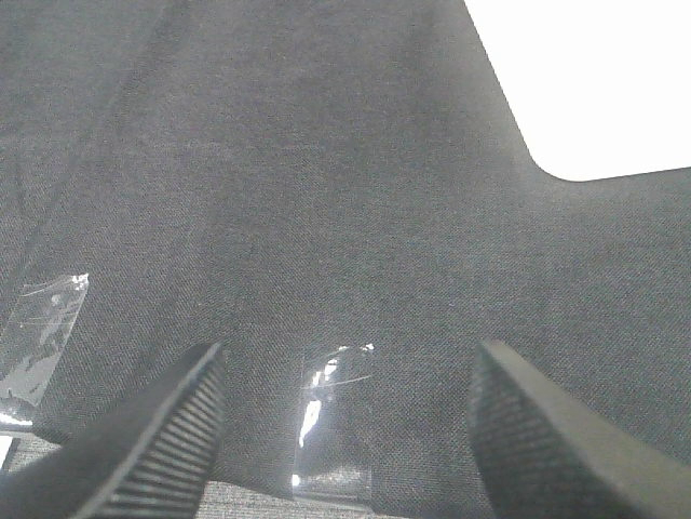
Input: What's the distance between the surface at (410, 301) and the surface at (409, 62)? Tell me briefly.
Output: Roughly 26 centimetres in a straight line.
Input: What's the distance to the surface at (410, 301) from the camera position? Answer in a sentence.
Output: The surface at (410, 301) sits about 38 centimetres away.
Input: Where along the depth axis is the surface at (239, 431), counting from the camera? Answer in a sentence.
Output: I'd estimate 34 centimetres.
Input: how far the surface at (614, 84) from the surface at (405, 143)
Tell me briefly.
Output: Looks like 20 centimetres.
Input: Based on this photo, what's the distance between the surface at (298, 410) and the surface at (366, 249)? Answer in a sentence.
Output: My estimate is 13 centimetres.
Input: Do you think the surface at (409, 62) or the surface at (298, 410) is closer to the camera? Answer in a sentence.
Output: The surface at (298, 410) sits closer.
